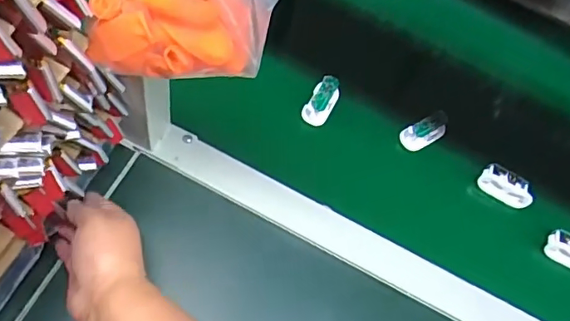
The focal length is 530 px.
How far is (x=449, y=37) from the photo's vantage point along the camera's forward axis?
2.715ft

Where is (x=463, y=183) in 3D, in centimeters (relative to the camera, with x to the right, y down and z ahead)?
(20.2, 2.6, 60.3)

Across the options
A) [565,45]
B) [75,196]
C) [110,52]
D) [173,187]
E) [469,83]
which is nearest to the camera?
[110,52]

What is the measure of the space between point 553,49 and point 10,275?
73.9cm

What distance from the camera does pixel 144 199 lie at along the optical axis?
531 mm

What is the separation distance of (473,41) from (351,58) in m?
0.189

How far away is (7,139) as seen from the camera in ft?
1.038

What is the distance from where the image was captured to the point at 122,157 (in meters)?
0.532

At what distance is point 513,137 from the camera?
86.3 centimetres

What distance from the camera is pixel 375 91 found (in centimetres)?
86.5

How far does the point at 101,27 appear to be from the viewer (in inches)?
12.93

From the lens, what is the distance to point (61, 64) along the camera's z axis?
0.333 meters

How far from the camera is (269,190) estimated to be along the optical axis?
0.550m

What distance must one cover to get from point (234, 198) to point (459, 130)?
500mm

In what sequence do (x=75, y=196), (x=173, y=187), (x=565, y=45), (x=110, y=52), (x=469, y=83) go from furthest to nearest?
(x=469, y=83), (x=565, y=45), (x=173, y=187), (x=75, y=196), (x=110, y=52)

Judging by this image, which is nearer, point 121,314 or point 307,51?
point 121,314

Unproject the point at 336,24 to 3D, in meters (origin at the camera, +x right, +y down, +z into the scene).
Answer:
(0.084, -0.221, 0.865)

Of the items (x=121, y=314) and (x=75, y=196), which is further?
(x=75, y=196)

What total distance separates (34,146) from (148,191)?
209 millimetres

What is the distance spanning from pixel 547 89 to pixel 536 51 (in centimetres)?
5.9

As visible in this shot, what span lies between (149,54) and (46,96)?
0.216ft

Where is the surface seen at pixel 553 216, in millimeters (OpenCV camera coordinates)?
(293, 61, 581)

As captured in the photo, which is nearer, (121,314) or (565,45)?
(121,314)
